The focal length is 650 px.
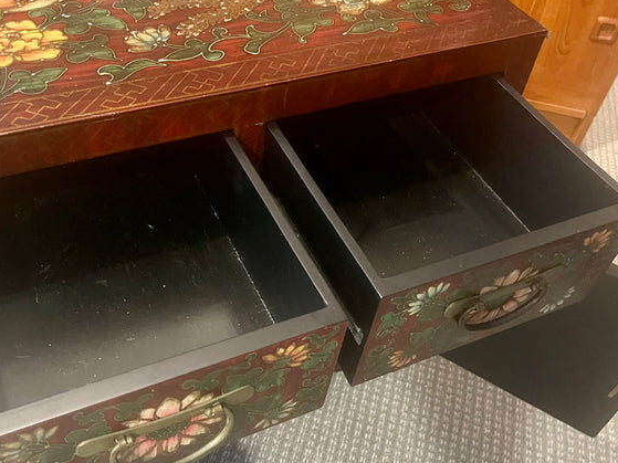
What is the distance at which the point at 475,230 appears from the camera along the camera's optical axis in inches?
33.4

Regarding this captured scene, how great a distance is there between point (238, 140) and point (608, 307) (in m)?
0.56

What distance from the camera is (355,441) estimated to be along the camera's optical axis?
39.6 inches

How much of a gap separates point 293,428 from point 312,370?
47 centimetres

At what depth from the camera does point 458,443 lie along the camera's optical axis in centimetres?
103

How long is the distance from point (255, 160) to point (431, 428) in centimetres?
55

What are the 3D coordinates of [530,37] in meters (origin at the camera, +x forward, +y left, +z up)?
(0.81, -0.27, 0.24)

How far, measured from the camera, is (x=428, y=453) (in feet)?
3.30

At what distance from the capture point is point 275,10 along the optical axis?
77 cm

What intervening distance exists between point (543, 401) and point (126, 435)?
794mm

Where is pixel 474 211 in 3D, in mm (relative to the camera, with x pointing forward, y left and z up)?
(871, -220, 26)

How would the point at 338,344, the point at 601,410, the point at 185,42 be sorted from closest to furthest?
1. the point at 338,344
2. the point at 185,42
3. the point at 601,410

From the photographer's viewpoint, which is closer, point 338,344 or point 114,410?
point 114,410

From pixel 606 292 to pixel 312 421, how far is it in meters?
0.47

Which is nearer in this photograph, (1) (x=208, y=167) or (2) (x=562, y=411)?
(1) (x=208, y=167)

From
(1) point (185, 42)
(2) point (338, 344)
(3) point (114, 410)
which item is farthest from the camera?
(1) point (185, 42)

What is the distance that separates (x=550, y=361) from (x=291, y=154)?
61cm

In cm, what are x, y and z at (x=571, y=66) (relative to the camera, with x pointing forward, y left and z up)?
(134, -53, 33)

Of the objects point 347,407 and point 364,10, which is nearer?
point 364,10

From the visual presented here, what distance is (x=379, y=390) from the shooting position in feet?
3.54

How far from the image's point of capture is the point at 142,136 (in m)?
0.65

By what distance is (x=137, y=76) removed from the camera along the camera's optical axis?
0.65 m

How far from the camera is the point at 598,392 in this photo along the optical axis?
3.32ft
